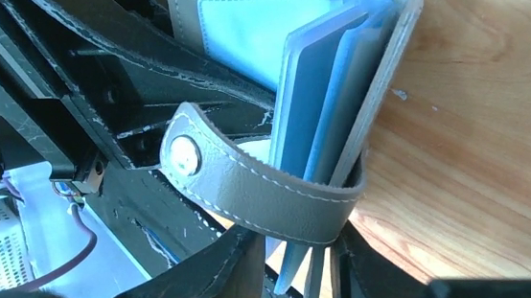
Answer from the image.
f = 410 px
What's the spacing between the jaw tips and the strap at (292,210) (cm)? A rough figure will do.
Around 5 cm, I'd say.

